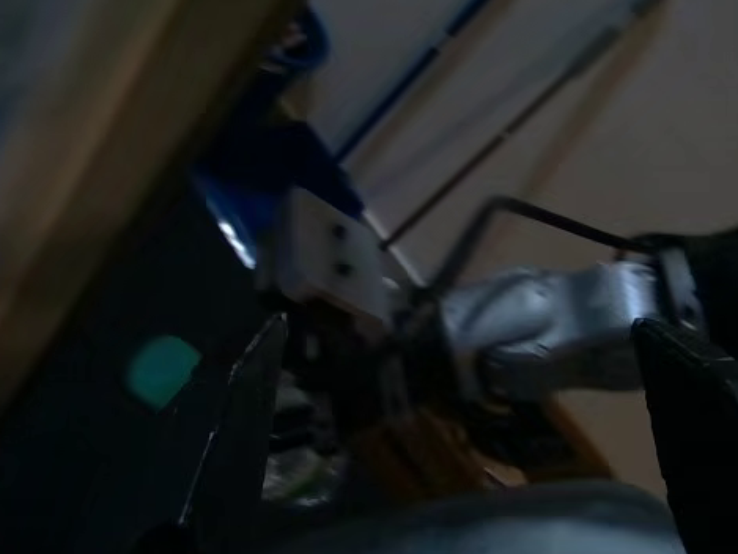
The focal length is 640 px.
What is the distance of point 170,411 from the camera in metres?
0.088

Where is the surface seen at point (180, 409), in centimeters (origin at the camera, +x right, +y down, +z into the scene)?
(-2.3, 1.6, 8.2)

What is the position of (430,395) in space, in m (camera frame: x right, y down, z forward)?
(0.030, 0.056, 0.309)

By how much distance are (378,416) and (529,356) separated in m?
0.081

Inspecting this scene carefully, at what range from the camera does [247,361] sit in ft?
0.311

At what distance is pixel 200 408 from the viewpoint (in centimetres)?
8.3

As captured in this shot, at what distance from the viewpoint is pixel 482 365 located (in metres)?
0.295

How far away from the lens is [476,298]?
299 mm

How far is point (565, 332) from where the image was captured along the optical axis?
279 millimetres

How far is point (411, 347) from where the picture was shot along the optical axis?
305 millimetres

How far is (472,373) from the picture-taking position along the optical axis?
0.297m

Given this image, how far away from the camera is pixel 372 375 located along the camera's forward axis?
0.313 m

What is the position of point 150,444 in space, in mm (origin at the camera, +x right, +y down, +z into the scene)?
(-25, 19, 78)
